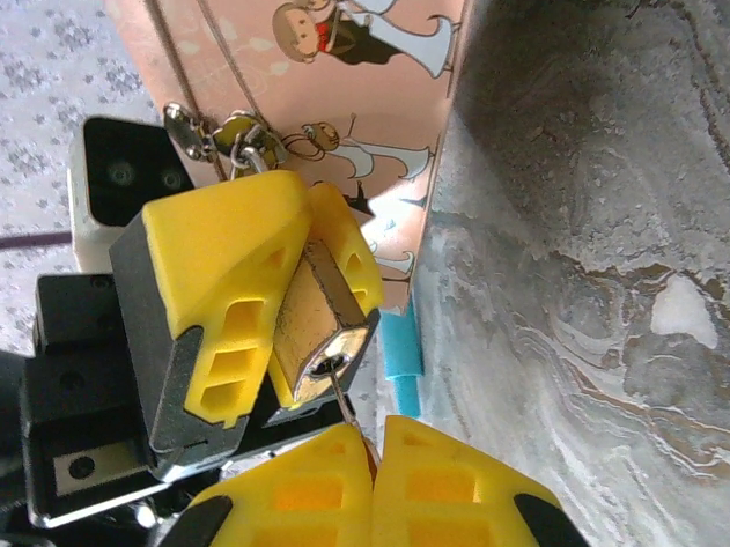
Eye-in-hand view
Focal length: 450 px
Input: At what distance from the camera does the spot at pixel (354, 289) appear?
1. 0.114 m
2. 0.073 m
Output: 1
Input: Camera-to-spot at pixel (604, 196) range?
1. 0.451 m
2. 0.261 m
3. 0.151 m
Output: 3
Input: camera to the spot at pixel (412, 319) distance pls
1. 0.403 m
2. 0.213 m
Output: 1
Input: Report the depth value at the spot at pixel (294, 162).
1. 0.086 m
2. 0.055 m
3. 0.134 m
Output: 3
